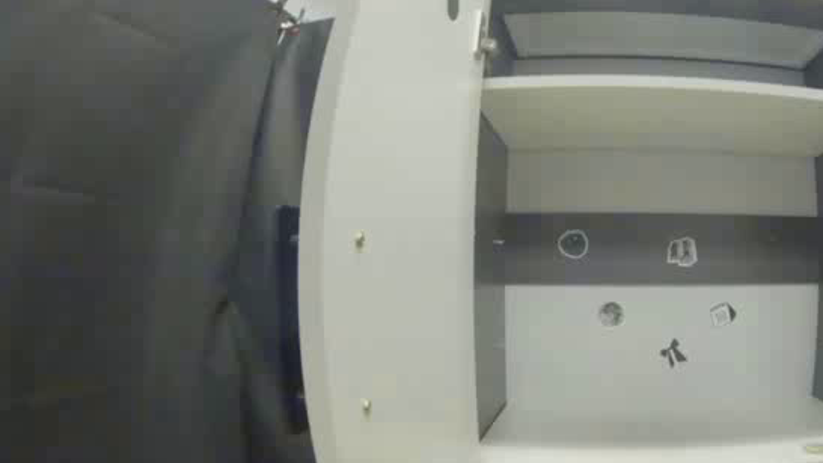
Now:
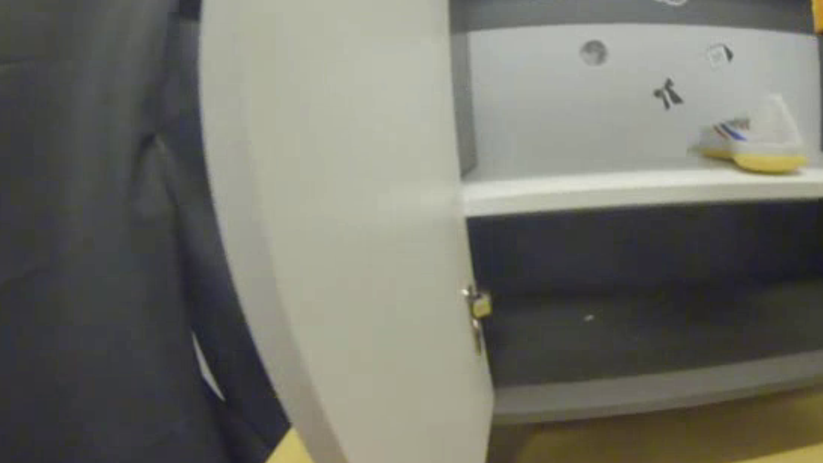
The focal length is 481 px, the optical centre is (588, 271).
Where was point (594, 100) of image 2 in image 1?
[608, 359]
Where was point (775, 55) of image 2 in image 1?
[774, 310]
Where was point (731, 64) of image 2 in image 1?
[733, 322]
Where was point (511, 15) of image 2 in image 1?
[542, 272]
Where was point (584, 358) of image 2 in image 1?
out of view
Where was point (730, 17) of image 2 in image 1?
[735, 274]
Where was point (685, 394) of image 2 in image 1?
out of view
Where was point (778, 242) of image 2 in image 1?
out of view
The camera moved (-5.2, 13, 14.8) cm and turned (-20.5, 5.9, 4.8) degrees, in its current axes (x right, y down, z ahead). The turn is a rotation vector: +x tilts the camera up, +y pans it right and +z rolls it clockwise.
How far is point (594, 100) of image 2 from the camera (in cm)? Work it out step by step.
Same point in image 1: (608, 359)
Lens distortion: too large to triangulate
Estimated depth ≈ 58.9 cm
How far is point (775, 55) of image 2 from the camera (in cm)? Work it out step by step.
Same point in image 1: (774, 310)
Lens distortion: too large to triangulate
Estimated depth ≈ 59.6 cm
